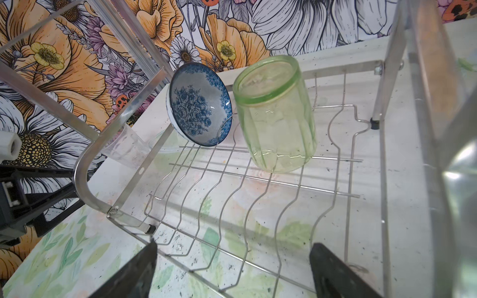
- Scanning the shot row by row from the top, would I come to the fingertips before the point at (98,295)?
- Yes.
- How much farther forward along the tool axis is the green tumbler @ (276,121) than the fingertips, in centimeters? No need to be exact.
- 8 centimeters.
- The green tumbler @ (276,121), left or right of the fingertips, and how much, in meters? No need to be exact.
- Right: 0.04 meters.
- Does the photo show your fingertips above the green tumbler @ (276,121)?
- No.
